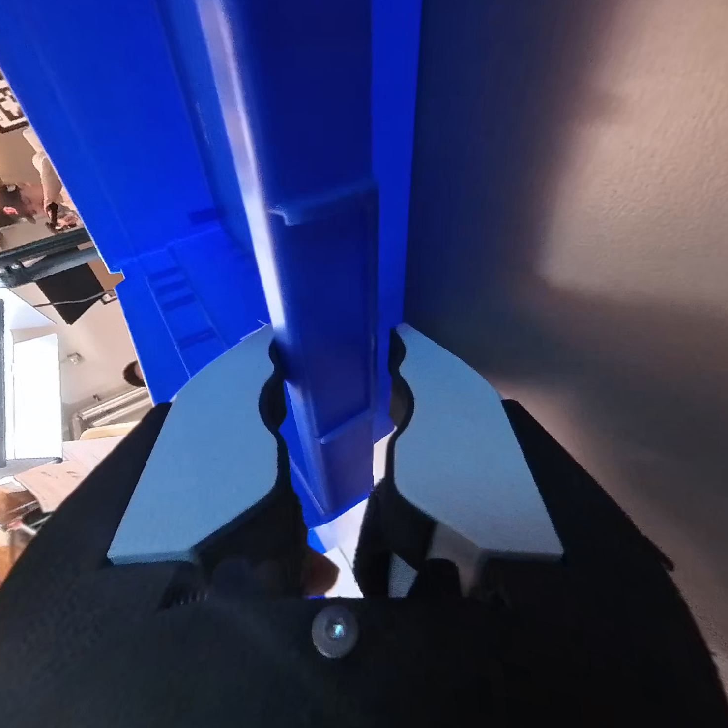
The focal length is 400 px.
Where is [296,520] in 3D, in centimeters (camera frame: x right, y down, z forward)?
(-1.6, 3.5, 8.9)

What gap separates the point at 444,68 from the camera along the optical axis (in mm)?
88

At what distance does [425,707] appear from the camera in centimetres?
4.4

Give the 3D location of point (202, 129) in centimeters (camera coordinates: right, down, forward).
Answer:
(-11.5, -16.5, 26.8)

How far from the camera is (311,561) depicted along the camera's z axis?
0.567 ft

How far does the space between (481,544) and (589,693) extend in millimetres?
21

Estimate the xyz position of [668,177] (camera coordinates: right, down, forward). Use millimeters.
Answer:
(46, -29, 64)

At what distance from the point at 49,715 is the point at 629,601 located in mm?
74

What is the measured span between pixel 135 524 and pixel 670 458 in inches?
4.00

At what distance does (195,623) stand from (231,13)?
8.5 centimetres

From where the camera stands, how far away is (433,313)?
0.132m

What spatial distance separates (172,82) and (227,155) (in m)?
0.080

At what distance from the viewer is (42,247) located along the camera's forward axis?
1222mm

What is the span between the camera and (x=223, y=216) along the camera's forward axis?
323 mm

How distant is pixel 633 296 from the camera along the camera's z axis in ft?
0.250

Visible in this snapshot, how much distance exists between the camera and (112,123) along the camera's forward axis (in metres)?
0.261

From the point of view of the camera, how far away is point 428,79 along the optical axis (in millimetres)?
94

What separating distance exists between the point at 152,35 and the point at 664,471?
13.67 inches
